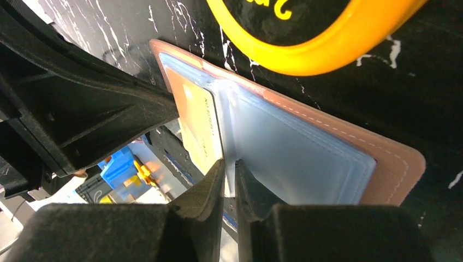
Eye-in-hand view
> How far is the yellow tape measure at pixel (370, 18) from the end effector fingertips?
The separation between the fingertips and the yellow tape measure at pixel (370, 18) measures 11.9 centimetres.
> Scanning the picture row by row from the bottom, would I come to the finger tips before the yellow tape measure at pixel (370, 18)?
Yes.
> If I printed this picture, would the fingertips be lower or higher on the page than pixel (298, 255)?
In the picture, the fingertips appear higher than pixel (298, 255).
